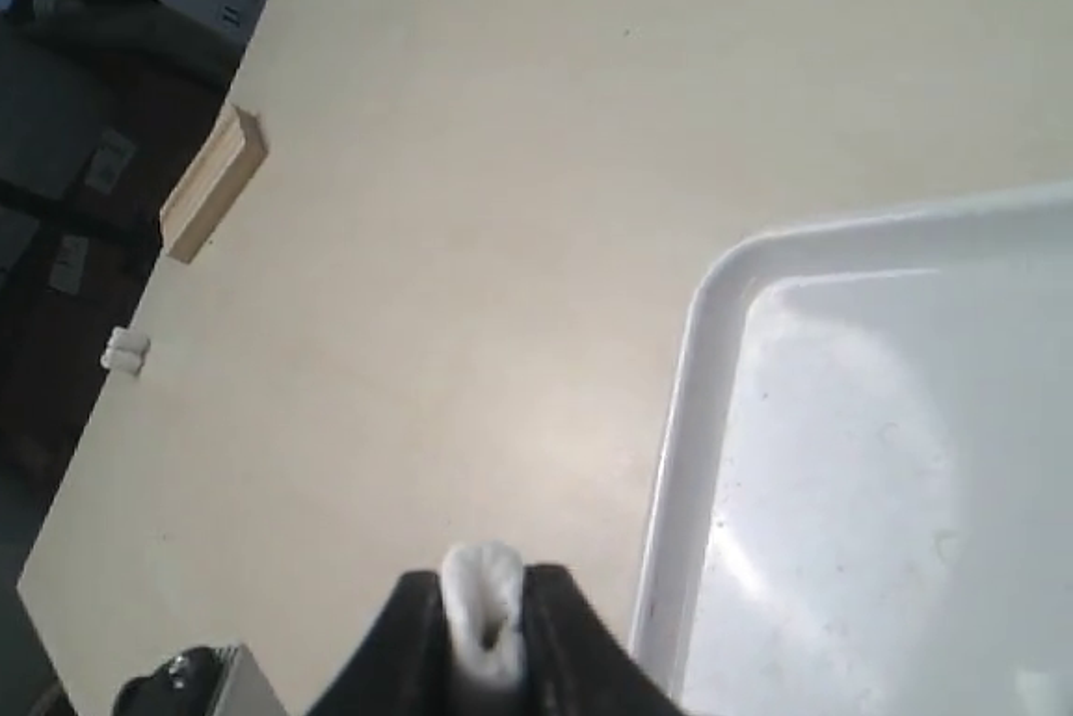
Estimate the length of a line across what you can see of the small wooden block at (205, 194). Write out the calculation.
True span ≈ 11.8 cm
Opposite edges: (170, 254), (253, 117)
Apparent span = √((253 - 170)² + (254 - 117)²) = 160 px
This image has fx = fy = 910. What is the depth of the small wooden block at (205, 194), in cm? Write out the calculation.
Distance from the camera = focal length · true span / apparent span = 910 · 11.8 / 160 = 67.1 cm
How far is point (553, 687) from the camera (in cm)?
8.7
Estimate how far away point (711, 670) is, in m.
0.291
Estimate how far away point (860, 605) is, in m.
0.263
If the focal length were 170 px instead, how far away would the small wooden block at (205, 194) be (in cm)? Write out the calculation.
Distance from the camera = focal length · true span / apparent span = 170 · 11.8 / 160 = 12.5 cm
